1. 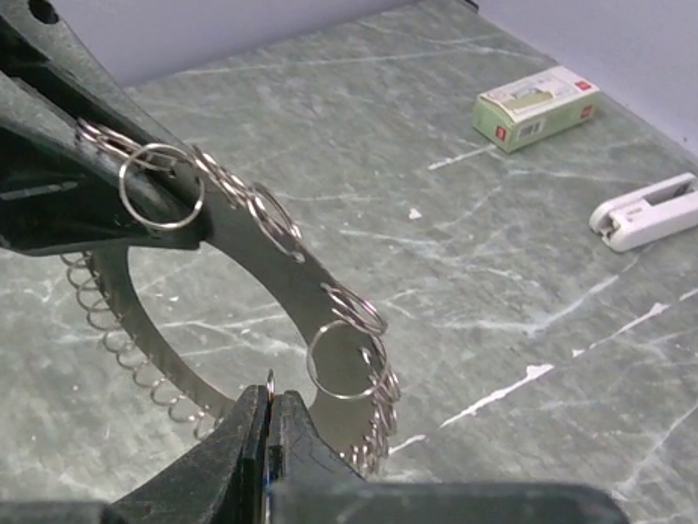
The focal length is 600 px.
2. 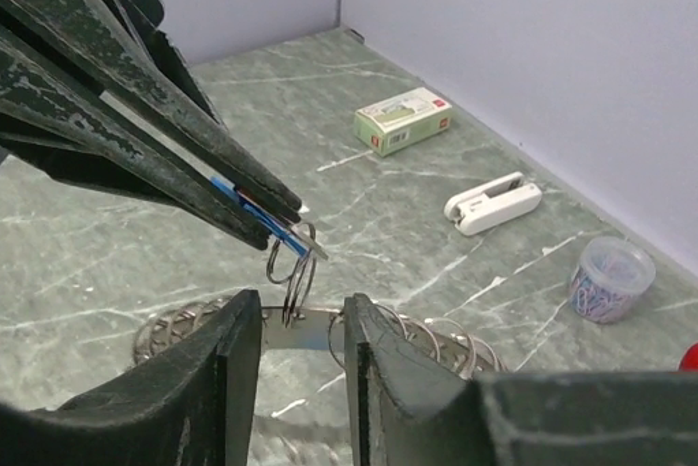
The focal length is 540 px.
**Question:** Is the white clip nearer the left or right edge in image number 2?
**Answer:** right

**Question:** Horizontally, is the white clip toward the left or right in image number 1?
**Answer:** right

